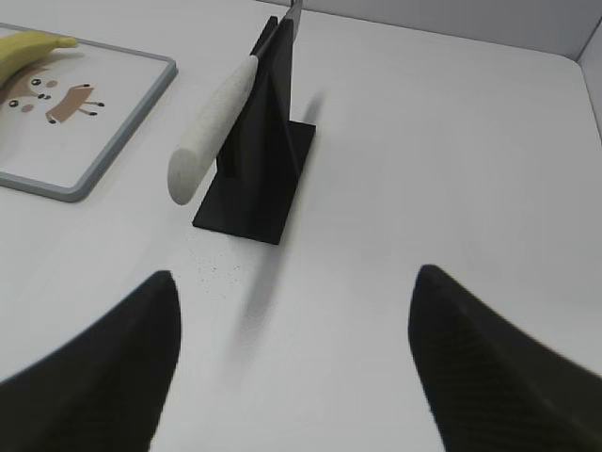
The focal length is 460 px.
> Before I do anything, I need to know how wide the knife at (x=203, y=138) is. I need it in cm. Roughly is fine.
Probably around 2 cm.
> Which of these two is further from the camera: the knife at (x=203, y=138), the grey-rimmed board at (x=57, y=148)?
The grey-rimmed board, by depth.
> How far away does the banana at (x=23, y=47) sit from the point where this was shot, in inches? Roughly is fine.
19 in or so.
